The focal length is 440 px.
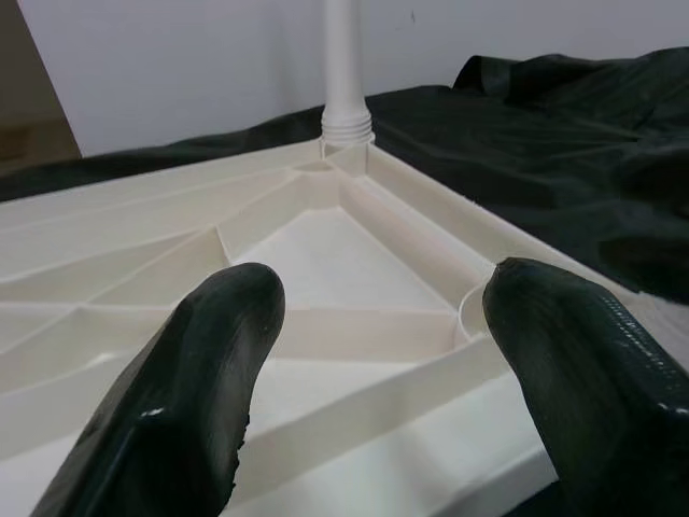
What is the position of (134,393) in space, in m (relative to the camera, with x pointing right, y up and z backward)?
(-0.029, -0.019, -0.058)

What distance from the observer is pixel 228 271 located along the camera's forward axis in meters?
0.095

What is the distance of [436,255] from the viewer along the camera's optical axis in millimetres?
269

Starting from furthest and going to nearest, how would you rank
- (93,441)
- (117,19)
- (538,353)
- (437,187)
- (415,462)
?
(117,19) → (437,187) → (415,462) → (538,353) → (93,441)

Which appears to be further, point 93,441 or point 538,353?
point 538,353

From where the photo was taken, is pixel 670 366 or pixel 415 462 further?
pixel 415 462

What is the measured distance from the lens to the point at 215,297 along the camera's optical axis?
78 millimetres

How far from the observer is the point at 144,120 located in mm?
539

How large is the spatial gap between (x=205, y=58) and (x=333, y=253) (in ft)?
1.210

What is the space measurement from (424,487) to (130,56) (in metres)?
0.544

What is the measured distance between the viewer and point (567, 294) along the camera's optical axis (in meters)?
0.074

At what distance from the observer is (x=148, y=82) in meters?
0.523

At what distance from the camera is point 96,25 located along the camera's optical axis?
1.571 ft

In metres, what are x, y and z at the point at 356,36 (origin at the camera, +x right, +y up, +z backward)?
(0.006, 0.178, -0.360)

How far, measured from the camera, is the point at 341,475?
0.532 ft

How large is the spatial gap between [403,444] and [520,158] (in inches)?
15.27

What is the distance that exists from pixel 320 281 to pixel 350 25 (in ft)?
0.713

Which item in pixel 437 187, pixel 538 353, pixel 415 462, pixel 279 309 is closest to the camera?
pixel 538 353

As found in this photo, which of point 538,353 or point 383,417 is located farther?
point 383,417

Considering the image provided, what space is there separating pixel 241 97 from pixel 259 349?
0.547m

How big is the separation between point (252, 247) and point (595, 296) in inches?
10.77

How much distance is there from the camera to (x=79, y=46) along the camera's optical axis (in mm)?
481

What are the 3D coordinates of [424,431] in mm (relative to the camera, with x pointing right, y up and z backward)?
(30, -70, -174)
